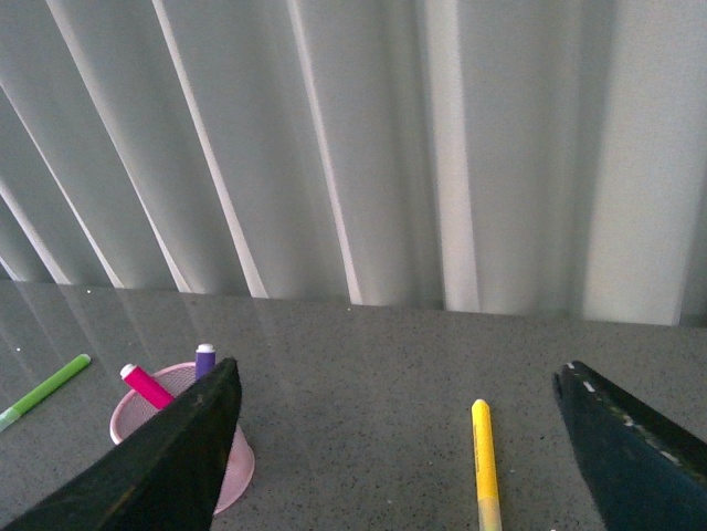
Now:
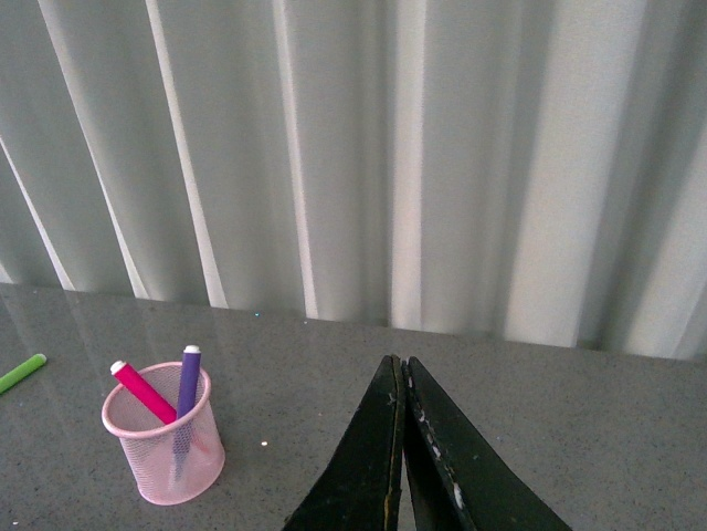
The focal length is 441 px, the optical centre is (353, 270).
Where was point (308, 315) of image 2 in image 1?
[353, 301]
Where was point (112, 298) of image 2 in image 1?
[157, 294]
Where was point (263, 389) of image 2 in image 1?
[300, 387]
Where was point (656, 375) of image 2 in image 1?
out of view
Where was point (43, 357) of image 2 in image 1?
[87, 357]
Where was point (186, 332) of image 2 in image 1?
[224, 325]
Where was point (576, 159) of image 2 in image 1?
[669, 82]
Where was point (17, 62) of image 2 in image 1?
[39, 60]
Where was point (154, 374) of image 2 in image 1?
[170, 376]
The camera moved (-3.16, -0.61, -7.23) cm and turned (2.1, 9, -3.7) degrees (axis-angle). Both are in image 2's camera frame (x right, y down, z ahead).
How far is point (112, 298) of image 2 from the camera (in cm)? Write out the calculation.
In image 1: (157, 294)
Lens distortion: small
With the camera's turn undone = (157, 294) rotated by (-2.1, -9, 3.7) degrees = (65, 297)
Shift in x = 65 - 112 = -47 px
Pixels from centre = 65 - 353 = -288 px
Depth = (focal length * move right - pixels from centre * move ahead) / shift = (441 * (-3.16) - (-288) * (-7.23)) / (-47) = (-1393.56 - 2082.24) / (-47) = -3475.8 / (-47) = 74.0 cm
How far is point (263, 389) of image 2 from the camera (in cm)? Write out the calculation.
In image 1: (300, 387)
Lens distortion: small
With the camera's turn undone = (300, 387) rotated by (-2.1, -9, 3.7) degrees = (218, 403)
Shift in x = 218 - 263 = -45 px
Pixels from centre = 218 - 353 = -135 px
Depth = (focal length * move right - pixels from centre * move ahead) / shift = (441 * (-3.16) - (-135) * (-7.23)) / (-45) = (-1393.56 - 976.05) / (-45) = -2369.61 / (-45) = 52.7 cm
